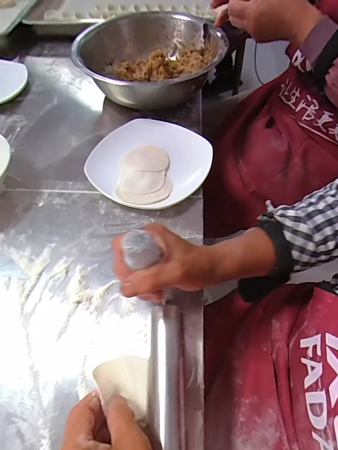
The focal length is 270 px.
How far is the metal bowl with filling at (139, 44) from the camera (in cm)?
52.6
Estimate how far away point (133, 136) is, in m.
0.408
